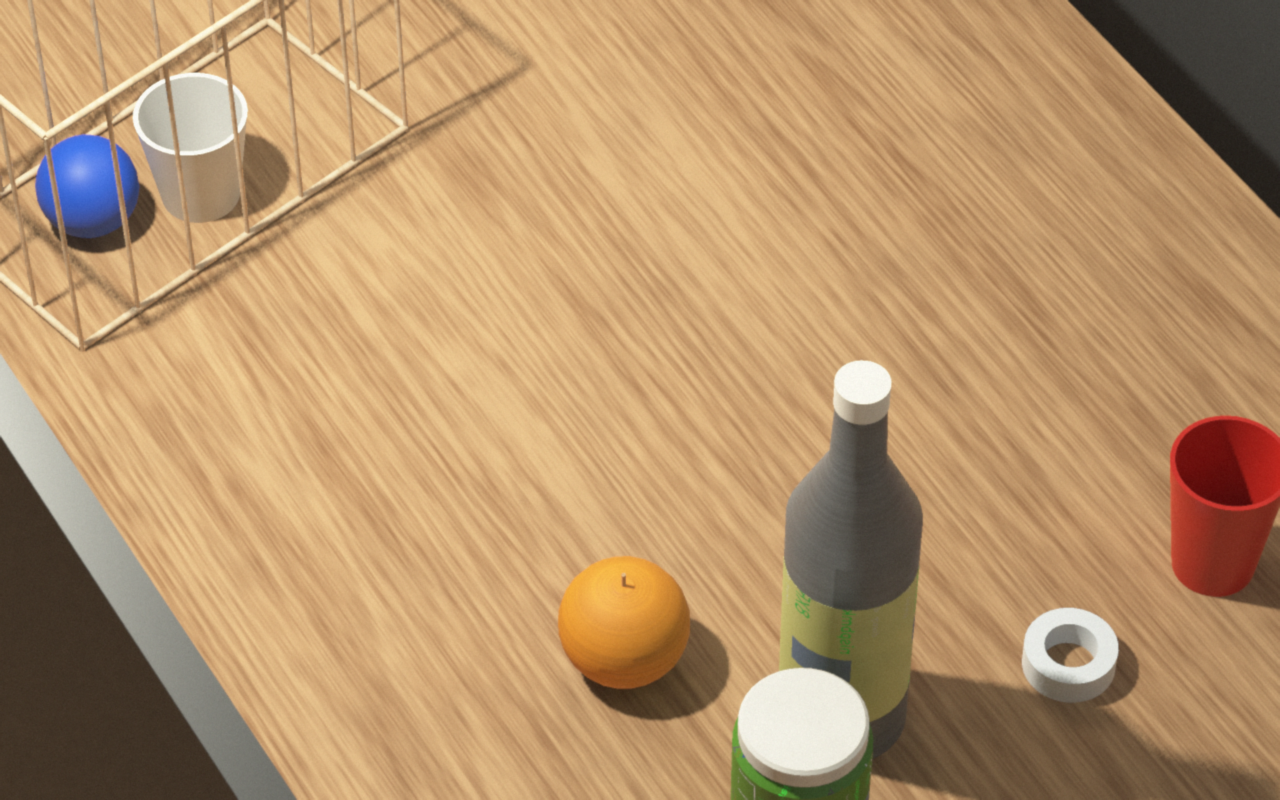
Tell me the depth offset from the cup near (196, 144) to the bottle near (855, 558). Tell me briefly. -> -0.44 meters.
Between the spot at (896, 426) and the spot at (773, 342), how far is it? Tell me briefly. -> approx 0.10 meters
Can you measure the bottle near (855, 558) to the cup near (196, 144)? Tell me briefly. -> I get 0.65 meters.
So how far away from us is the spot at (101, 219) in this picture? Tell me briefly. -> Close to 2.49 meters.
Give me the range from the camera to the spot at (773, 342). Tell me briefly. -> About 2.47 meters.
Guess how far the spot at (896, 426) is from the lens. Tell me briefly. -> Close to 2.43 meters.
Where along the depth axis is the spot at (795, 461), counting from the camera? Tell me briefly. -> Depth: 2.41 meters.
